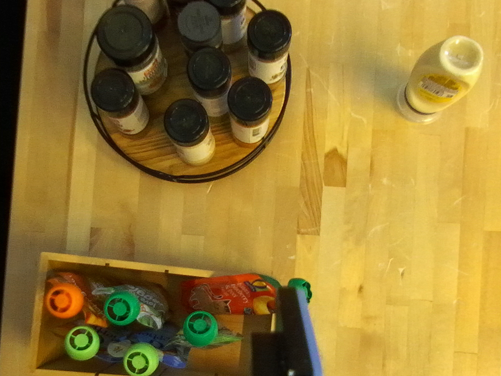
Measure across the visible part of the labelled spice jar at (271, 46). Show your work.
Actual span ≈ 4.1 cm
Edges: (248, 46), (289, 46)
Apparent span = 289 - 248 = 41 px
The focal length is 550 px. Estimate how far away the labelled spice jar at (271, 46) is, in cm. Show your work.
Distance = focal length * actual span / apparent span = 550 * 4.1 / 41 = 55.0 cm
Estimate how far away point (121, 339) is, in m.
0.541
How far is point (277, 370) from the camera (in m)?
0.123
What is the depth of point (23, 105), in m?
0.684
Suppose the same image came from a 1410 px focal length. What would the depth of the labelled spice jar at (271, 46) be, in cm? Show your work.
Distance = focal length * actual span / apparent span = 1410 * 4.1 / 41 = 141.0 cm
